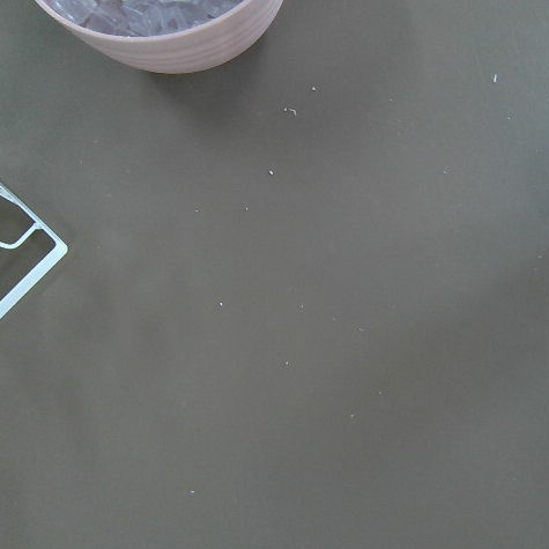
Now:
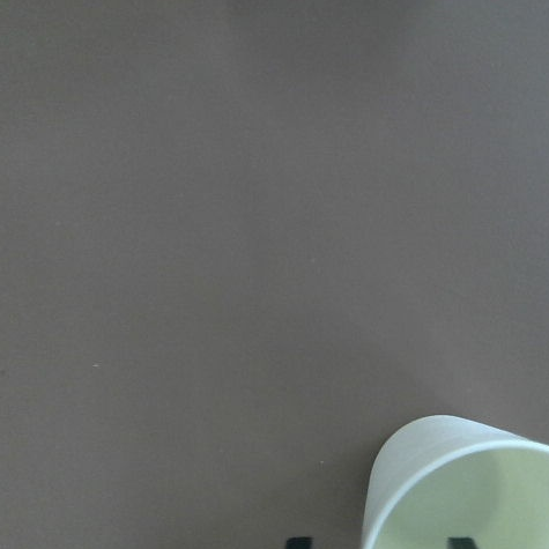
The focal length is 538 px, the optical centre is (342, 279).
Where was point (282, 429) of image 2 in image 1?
out of view
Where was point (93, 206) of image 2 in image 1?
[530, 465]
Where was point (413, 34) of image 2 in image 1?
out of view
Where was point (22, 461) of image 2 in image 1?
out of view
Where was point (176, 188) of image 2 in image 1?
out of view
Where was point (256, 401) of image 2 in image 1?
out of view
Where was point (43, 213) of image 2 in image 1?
[502, 474]
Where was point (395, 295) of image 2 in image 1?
out of view
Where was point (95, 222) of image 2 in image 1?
[534, 474]
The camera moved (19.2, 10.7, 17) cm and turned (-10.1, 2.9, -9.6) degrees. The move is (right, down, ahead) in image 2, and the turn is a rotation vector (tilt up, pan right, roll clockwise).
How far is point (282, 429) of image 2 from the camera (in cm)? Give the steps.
Match in image 1: out of view, so can't triangulate
Depth by eye ≈ 21.8 cm
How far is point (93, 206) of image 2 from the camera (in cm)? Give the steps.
Match in image 1: (530, 465)
Lens distortion: small
With the camera's turn undone = (530, 465) rotated by (10.1, -2.9, 9.6) degrees = (468, 387)
Shift in x = 468 - 93 = 375 px
Pixels from centre = 468 - 342 = 126 px
Depth = (focal length * move right - pixels from centre * move ahead) / shift = (538 * 19.2 - 126 * 17) / 375 = (10329.6 - 2142) / 375 = 8187.6 / 375 = 21.8 cm
